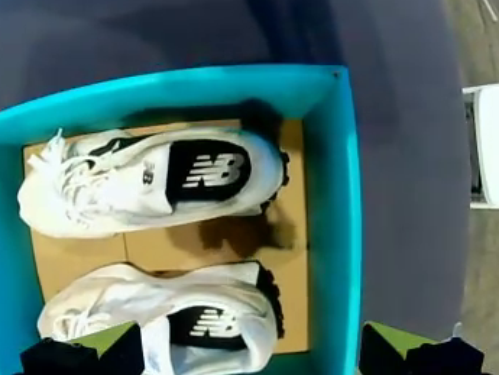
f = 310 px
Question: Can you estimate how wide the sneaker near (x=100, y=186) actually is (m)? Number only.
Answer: 0.073

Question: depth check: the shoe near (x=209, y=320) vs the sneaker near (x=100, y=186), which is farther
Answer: shoe

